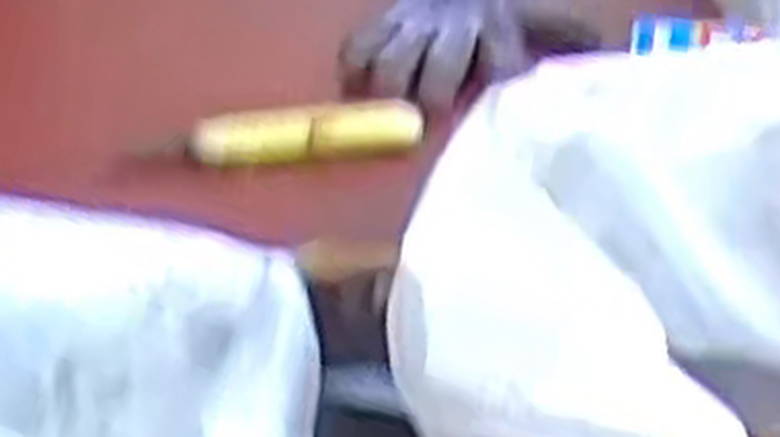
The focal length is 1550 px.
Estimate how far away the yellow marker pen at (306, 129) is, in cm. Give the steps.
Opposite edges: (186, 145), (425, 122)
Actual size parallel to the image plane ~ 10.5 cm
Apparent size = sqrt((425 - 186)**2 + (145 - 122)**2) = 240 px
Depth = focal length * actual size / apparent size = 1550 * 10.5 / 240 = 67.8 cm
